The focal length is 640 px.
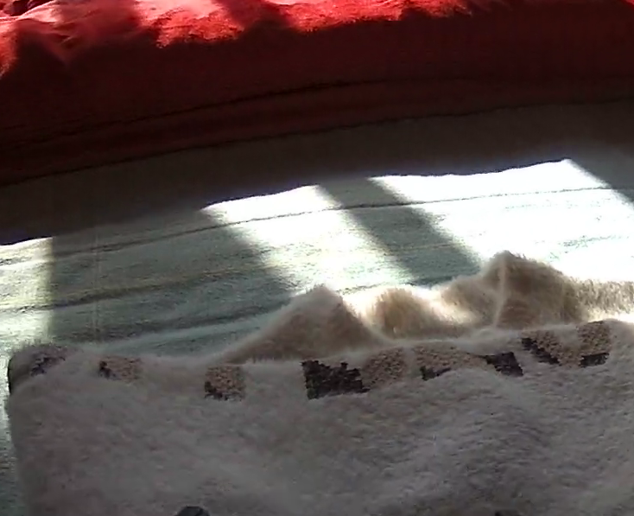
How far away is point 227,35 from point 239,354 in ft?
1.20

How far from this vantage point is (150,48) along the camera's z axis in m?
0.57

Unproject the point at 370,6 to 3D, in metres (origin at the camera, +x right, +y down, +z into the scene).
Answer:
(0.051, -0.259, 0.624)

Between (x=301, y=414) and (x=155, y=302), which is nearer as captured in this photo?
(x=301, y=414)

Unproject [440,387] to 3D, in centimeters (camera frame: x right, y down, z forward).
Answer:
(5.8, 6.0, 29.6)

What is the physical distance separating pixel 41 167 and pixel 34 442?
0.41 metres

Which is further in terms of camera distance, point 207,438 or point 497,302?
point 497,302

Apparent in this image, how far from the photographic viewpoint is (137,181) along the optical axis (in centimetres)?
54.6

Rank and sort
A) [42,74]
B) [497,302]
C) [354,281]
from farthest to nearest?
[42,74] → [354,281] → [497,302]

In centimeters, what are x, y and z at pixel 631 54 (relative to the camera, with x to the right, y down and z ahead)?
(37.4, -26.2, 69.4)

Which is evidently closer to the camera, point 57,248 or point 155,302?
point 155,302

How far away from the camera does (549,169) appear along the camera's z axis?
545 mm

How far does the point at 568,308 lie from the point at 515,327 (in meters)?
0.04

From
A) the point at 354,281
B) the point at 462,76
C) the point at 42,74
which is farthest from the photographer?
the point at 462,76

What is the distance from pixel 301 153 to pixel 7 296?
282 mm

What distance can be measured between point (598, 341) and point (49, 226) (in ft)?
1.35

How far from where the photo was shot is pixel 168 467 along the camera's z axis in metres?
0.23

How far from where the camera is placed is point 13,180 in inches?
22.12

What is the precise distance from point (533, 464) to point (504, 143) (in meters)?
0.40

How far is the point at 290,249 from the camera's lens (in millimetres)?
446

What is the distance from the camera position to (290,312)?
0.35m

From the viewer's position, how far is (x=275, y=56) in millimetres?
595

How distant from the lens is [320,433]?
0.27m
